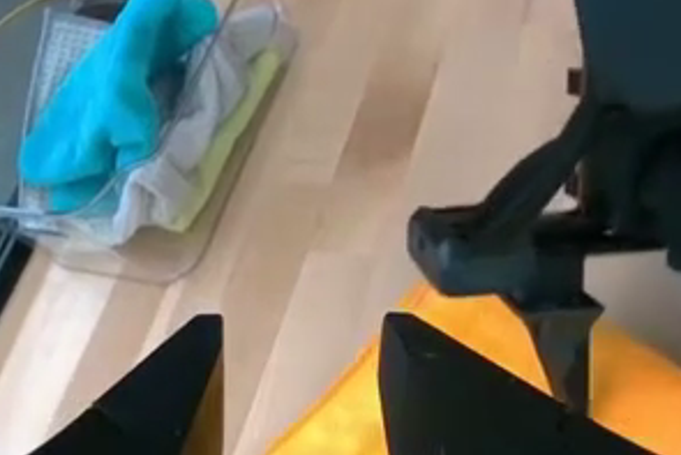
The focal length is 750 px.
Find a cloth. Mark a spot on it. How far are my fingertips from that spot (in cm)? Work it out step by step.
Where the fingertips would meet: pixel (300, 362), depth ≈ 11.0 cm
Cloth: pixel (165, 185), depth ≈ 46.8 cm
Ahead = object depth - fingertip depth = 46.8 - 11.0 = 35.8 cm
Right of the fingertips ≈ -5.1 cm
Down from the fingertips ≈ -4.8 cm
Straight-line distance = √(ahead² + right² + down²) = √(35.8² + (-5.1)² + (-4.8)²) = 36.5 cm
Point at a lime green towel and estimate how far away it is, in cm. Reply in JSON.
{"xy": [266, 63], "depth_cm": 54.2}
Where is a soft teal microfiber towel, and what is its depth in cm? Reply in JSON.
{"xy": [98, 123], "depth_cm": 45.5}
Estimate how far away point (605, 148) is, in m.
0.264
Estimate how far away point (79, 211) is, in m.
0.456
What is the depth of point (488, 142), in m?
0.439
